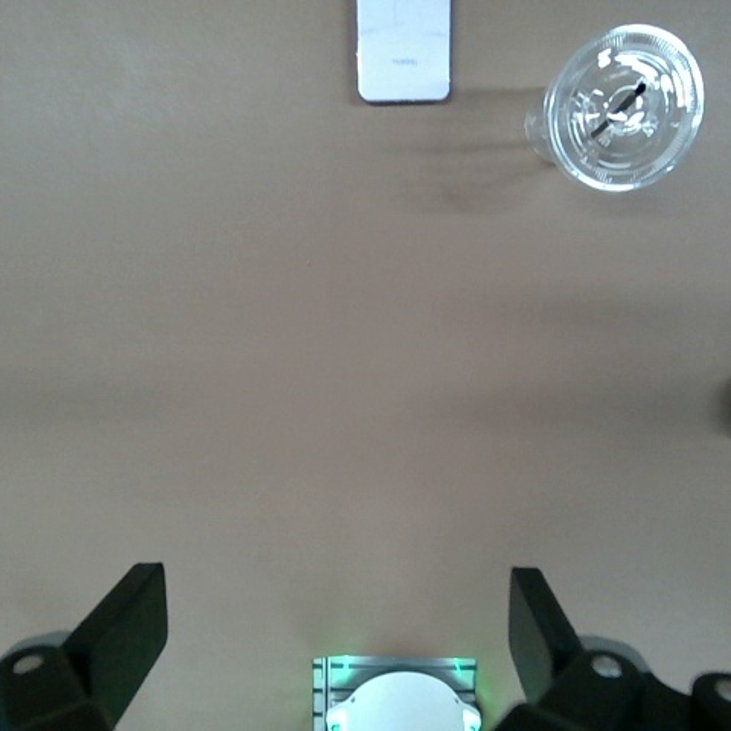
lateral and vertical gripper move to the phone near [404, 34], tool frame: 3.1 centimeters right; 28.9 centimeters up.
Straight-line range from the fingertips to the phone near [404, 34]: 44.6 centimeters.
